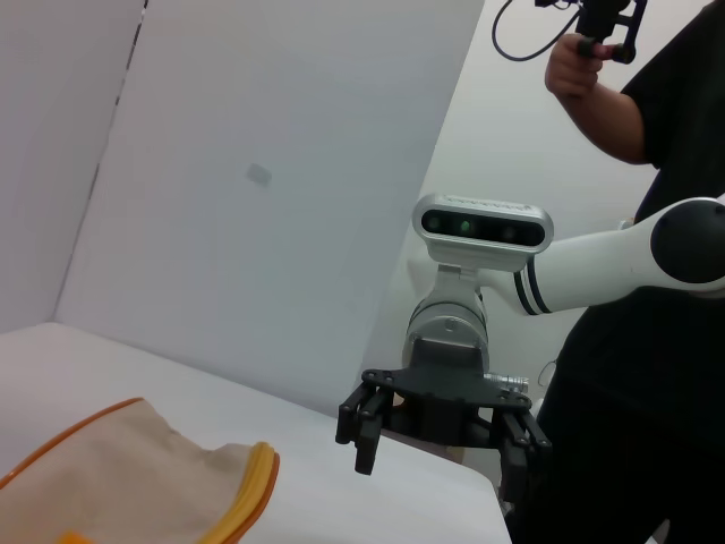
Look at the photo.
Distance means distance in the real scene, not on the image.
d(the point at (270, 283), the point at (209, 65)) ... 28.2 centimetres.
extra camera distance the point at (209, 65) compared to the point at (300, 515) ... 26.9 centimetres.
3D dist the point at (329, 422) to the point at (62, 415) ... 32.5 centimetres.
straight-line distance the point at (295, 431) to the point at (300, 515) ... 19.5 centimetres.
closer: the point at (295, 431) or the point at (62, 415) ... The point at (62, 415).
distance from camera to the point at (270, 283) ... 88.1 centimetres.
